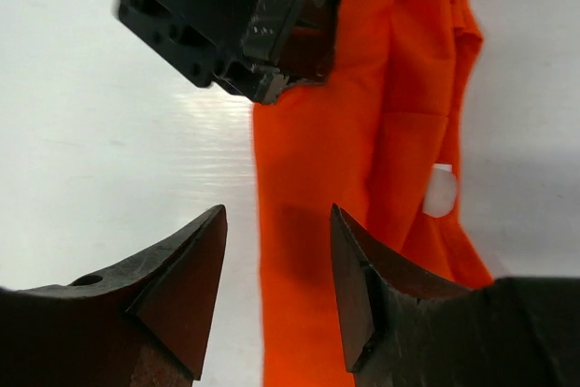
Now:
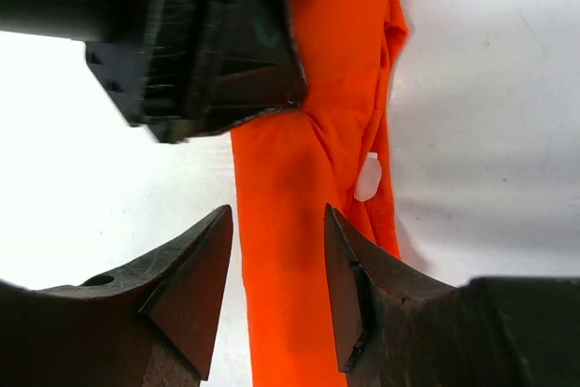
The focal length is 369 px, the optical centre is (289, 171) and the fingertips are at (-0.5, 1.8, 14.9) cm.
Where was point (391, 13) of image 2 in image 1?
[465, 19]
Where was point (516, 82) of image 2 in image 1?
out of view
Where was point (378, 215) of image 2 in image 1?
[453, 236]
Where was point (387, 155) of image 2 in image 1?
[459, 169]
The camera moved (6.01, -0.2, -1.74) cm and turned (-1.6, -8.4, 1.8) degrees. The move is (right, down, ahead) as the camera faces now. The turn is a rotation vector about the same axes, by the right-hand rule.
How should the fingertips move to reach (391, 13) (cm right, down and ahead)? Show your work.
In image 1: (465, 19)
Lens distortion: small
With the camera's turn undone = (465, 19) rotated by (1.6, 8.4, -1.8) degrees = (534, -14)
Disparity in x = 534 - 391 = 143 px
Pixels from centre = 534 - 289 = 245 px
Depth = (focal length × move right - pixels from centre × move ahead) / disparity = (369 × 6.01 - 245 × (-1.74)) / 143 = (2217.69 - (-426.3)) / 143 = 2643.99 / 143 = 18.5 cm
Right of the camera = (x - centre x) × depth / focal length = (391 - 289) × 18.5 / 369 = 5.1 cm
Down from the camera = (y - centre y) × depth / focal length = (13 - 171) × 18.5 / 369 = -7.9 cm
From the fingertips = (right, down, depth) - fingertips = (5.1, -7.9, 18.5) - (-0.5, 1.8, 14.9) = (5.6, -9.7, 3.6) cm
Is that point where the fingertips would close? no
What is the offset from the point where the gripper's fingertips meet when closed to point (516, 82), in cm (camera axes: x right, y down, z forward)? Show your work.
In image 1: out of view, so can't triangulate
Estimated depth ≈ 17.7 cm
Right of the camera ≈ 11.1 cm
Down from the camera ≈ -4.3 cm
From the fingertips = (right, down, depth) - fingertips = (11.1, -4.3, 17.7) - (-0.5, 1.8, 14.9) = (11.6, -6.1, 2.8) cm
Is that point where the fingertips would close? no
